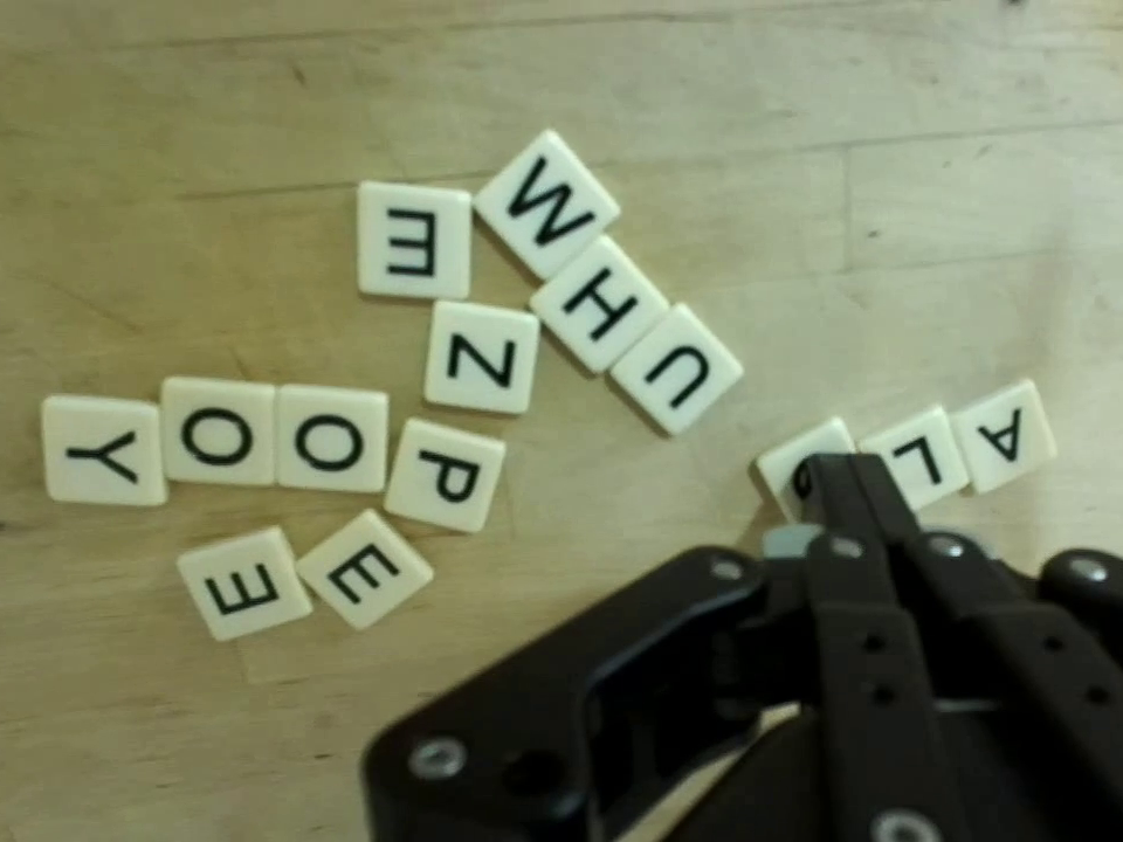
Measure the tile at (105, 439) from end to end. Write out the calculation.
Physical size ≈ 1.9 cm
Edges: (102, 503), (107, 397)
Size in the image = √((107 - 102)² + (503 - 397)²) = 106 px
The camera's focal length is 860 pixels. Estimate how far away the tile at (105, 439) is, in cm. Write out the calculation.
Distance = focal length · physical size / size in the image = 860 · 1.9 / 106 = 15.4 cm
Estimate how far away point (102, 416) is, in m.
0.148
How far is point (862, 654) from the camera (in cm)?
9.5
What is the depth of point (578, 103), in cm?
14.8
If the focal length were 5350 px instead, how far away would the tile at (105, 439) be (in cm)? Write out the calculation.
Distance = focal length · physical size / size in the image = 5350 · 1.9 / 106 = 95.9 cm
